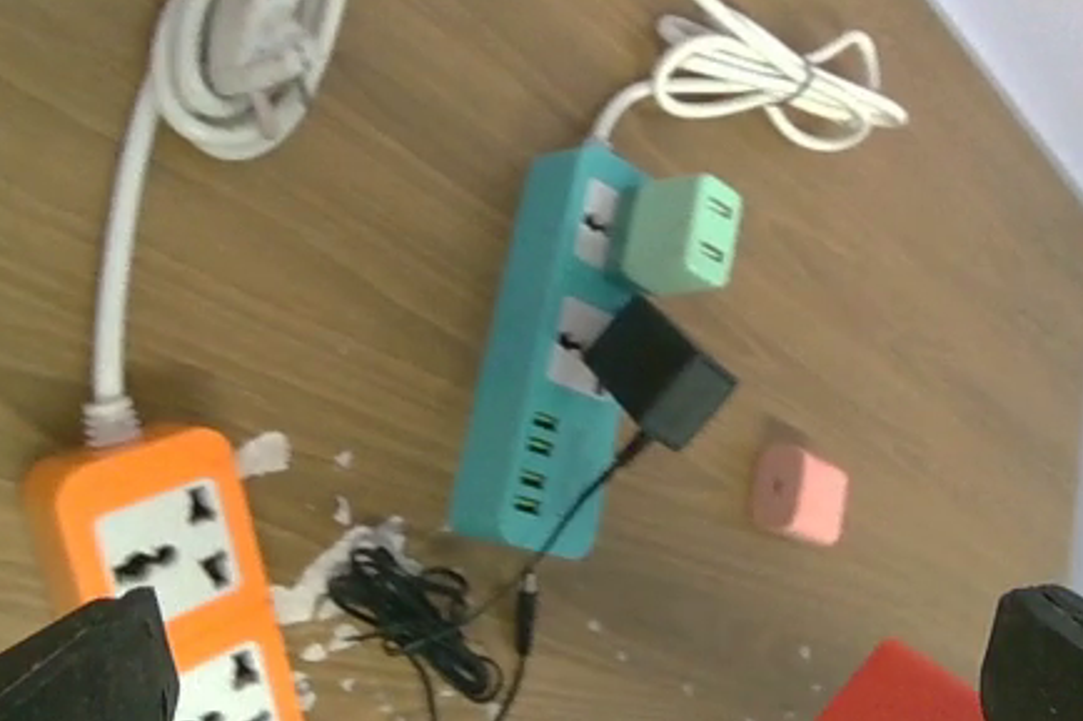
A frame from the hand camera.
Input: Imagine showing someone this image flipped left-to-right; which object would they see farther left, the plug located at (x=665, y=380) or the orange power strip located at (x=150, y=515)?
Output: the plug
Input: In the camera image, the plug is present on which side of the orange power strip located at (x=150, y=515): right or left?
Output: right
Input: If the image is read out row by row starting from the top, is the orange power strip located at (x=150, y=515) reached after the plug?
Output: yes
